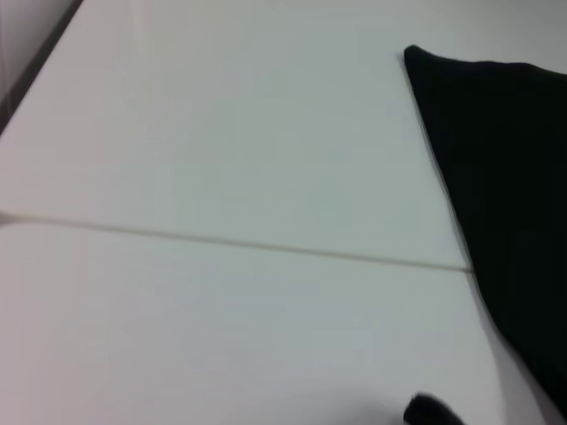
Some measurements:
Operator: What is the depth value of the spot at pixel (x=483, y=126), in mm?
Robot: roughly 499 millimeters
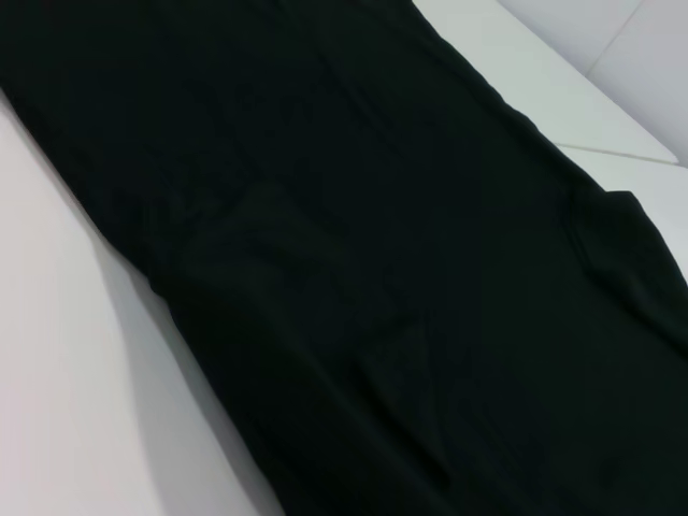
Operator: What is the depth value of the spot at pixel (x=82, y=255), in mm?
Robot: roughly 266 millimeters
